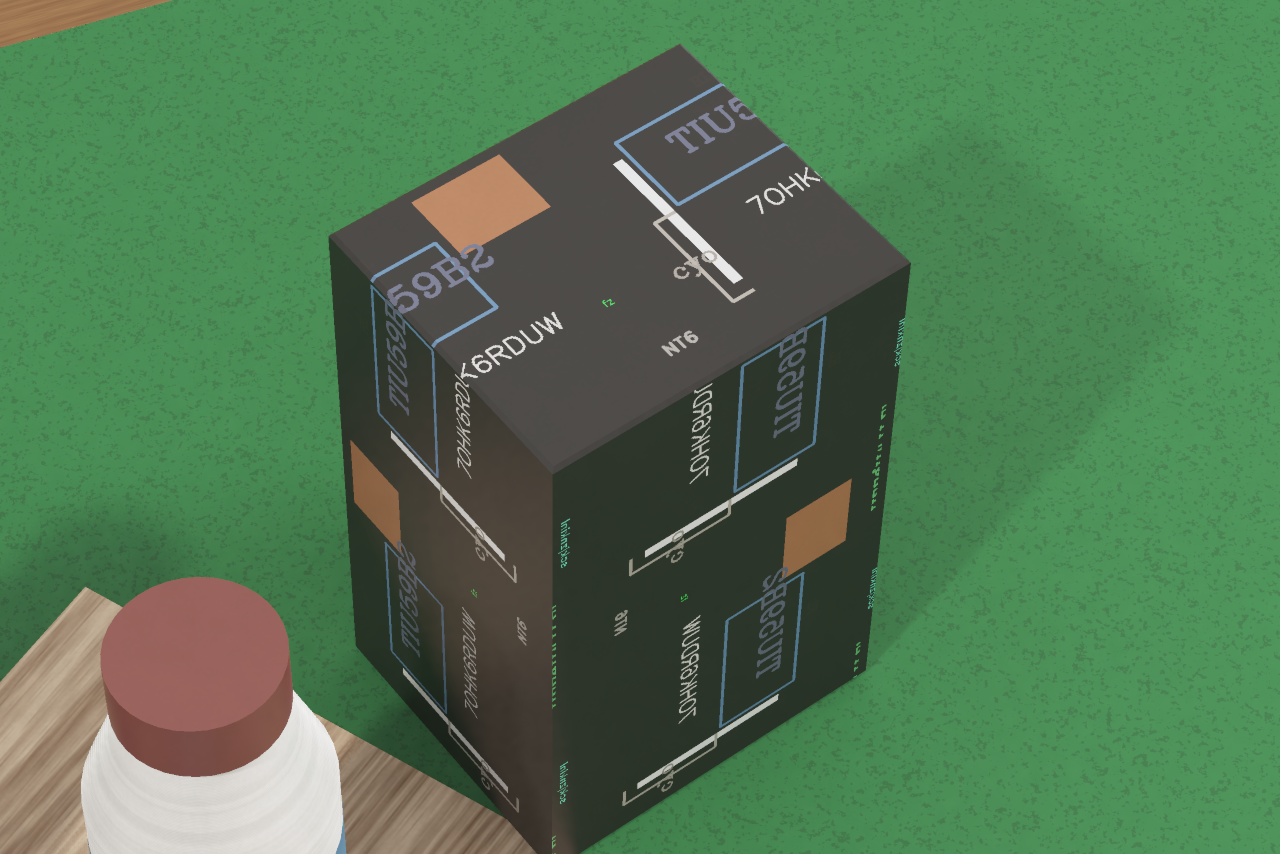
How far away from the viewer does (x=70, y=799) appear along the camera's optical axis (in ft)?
2.471

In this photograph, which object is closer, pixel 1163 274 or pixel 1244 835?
pixel 1244 835

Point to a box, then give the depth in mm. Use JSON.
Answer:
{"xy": [615, 445], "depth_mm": 654}

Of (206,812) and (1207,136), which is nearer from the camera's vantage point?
(206,812)

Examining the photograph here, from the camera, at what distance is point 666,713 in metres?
0.731

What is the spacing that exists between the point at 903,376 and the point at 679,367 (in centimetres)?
16.8

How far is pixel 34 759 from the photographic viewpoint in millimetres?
759

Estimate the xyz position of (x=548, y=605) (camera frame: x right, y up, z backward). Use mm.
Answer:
(-16, -31, -678)

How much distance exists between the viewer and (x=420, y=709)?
76.2 centimetres

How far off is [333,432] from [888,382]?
153 mm

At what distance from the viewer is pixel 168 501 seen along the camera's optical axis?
31.43 inches

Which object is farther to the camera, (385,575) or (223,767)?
(385,575)

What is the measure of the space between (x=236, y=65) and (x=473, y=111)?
0.055 m

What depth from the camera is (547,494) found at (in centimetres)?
65.4

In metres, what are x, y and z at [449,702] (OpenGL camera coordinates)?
(-0.036, -0.052, -0.746)

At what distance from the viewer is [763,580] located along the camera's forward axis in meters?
0.721

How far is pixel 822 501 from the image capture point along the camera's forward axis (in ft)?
2.346

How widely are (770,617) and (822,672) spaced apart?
0.112 ft
